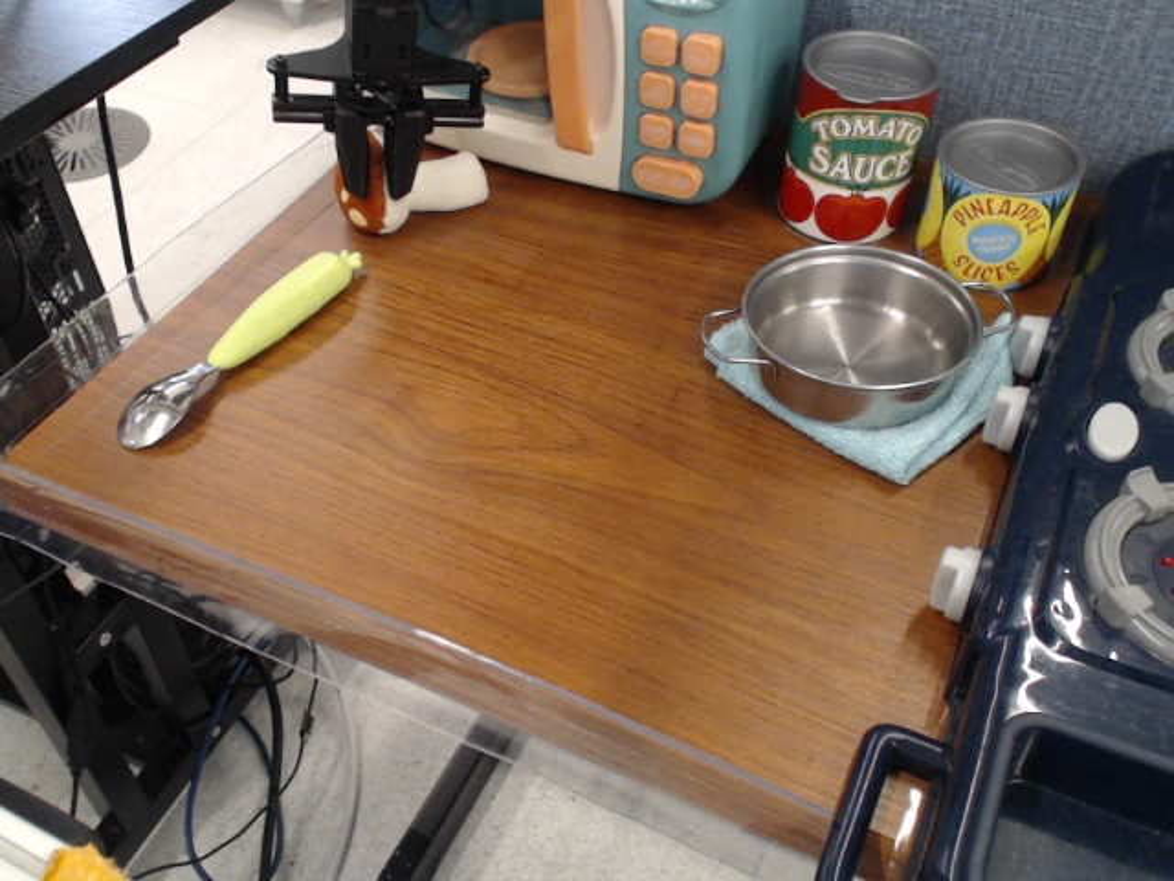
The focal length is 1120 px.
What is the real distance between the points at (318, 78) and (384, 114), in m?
0.038
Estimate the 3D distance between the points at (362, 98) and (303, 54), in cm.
3.3
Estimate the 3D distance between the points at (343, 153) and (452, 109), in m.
0.057
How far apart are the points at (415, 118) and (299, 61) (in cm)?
5.8
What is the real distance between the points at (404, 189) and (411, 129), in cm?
3.7
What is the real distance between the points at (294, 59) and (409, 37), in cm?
5.7
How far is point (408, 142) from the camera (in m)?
0.543
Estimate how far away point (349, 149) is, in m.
0.539
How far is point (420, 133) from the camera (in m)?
0.540
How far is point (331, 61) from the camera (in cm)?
52.1
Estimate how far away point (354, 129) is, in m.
0.531
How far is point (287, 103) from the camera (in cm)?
52.4
